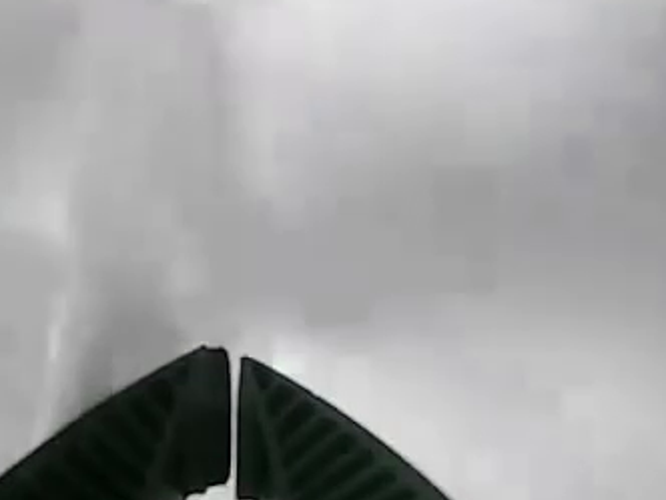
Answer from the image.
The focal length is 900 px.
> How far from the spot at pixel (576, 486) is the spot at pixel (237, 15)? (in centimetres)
11.4 cm.
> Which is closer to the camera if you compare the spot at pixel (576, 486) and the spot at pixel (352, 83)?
The spot at pixel (352, 83).
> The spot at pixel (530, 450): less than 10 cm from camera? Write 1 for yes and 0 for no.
0
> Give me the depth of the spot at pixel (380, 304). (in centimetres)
15.3 cm.
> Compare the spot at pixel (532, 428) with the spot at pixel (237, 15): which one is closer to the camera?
The spot at pixel (237, 15).
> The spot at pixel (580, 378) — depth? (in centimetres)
16.9 cm.
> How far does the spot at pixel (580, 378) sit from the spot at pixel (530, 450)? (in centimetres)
1.9 cm.
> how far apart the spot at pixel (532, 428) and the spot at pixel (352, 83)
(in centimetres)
7.7 cm.
